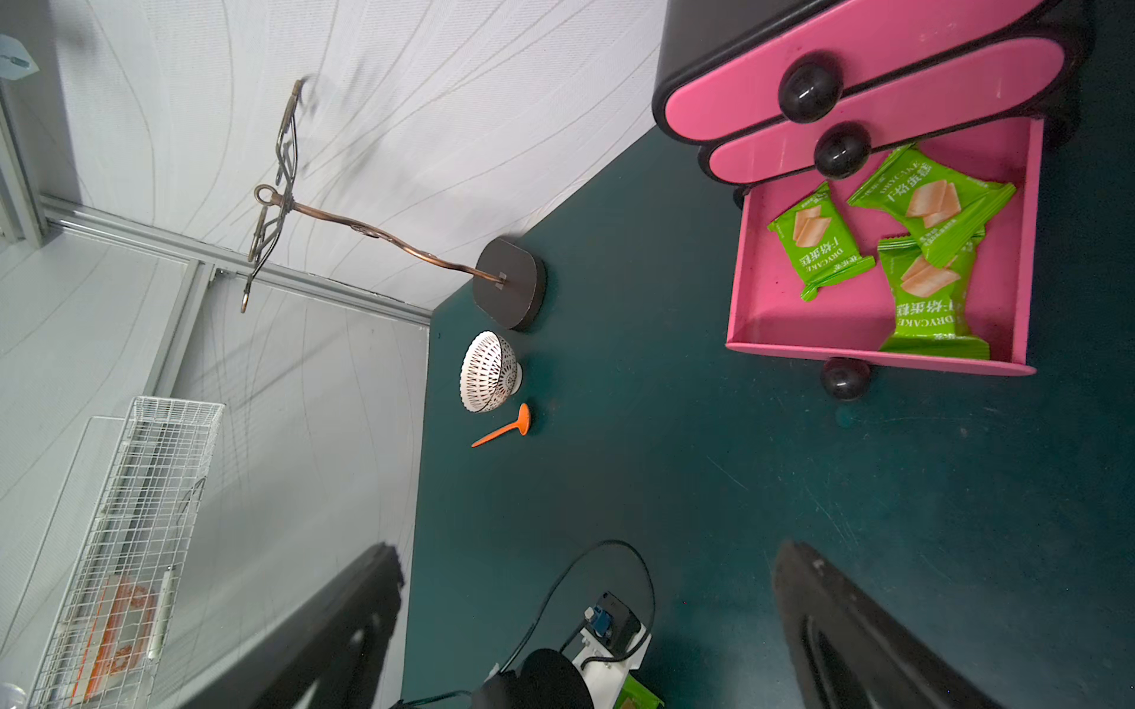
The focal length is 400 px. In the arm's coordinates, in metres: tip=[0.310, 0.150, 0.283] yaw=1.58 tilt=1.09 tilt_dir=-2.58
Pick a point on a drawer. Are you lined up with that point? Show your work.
Drawer: at (797, 320)
Going straight down, the gripper lands at: (862, 542)
Error right in the picture ≈ -0.009 m
Error up in the picture ≈ 0.157 m
Picture right, in the arm's axes = (cos(yaw), sin(yaw)) = (cos(1.58), sin(1.58)) = (-0.009, 1.000)
Picture up, in the arm's axes = (-sin(yaw), cos(yaw)) = (-1.000, -0.009)
Move = error right · picture right + error up · picture up = -0.009 · (-0.009, 1.000) + 0.157 · (-1.000, -0.009) = (-0.157, -0.010) m
Goal = tip + move = (0.310, 0.150) + (-0.157, -0.010) = (0.153, 0.140) m
Length of the move = √((-0.157)² + (-0.010)²) = 0.157 m
Lined up (within 0.02 m)? 0.157 ≥ 0.02, so no
